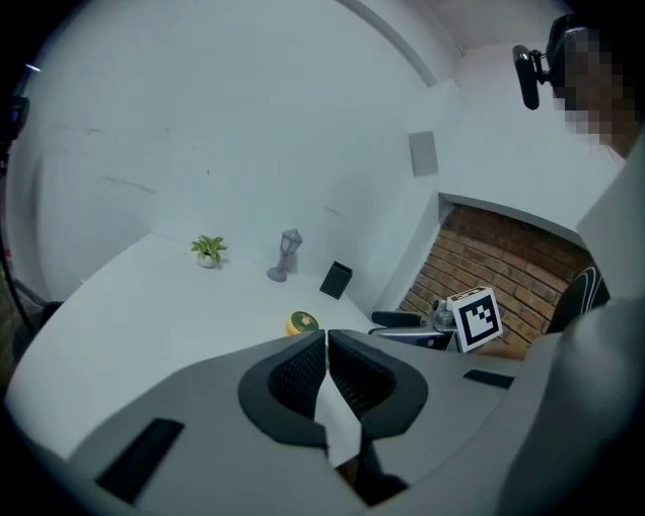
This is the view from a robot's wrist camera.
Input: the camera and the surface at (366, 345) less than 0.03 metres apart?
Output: no
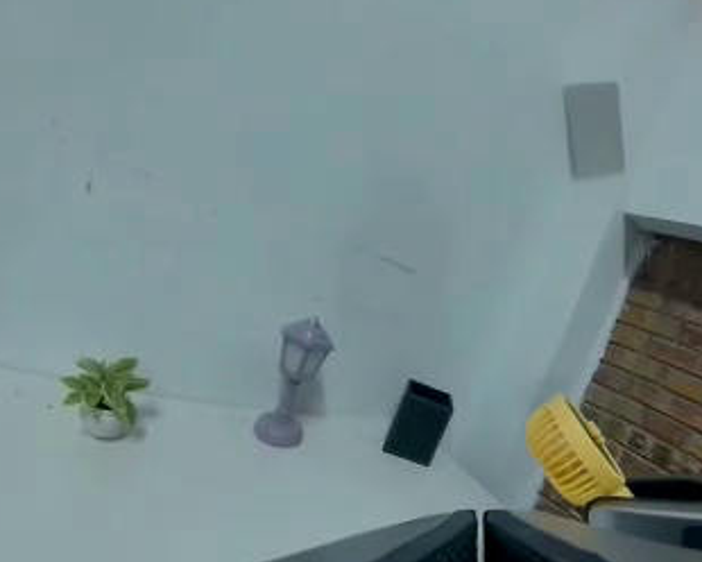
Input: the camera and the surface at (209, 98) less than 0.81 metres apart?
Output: yes
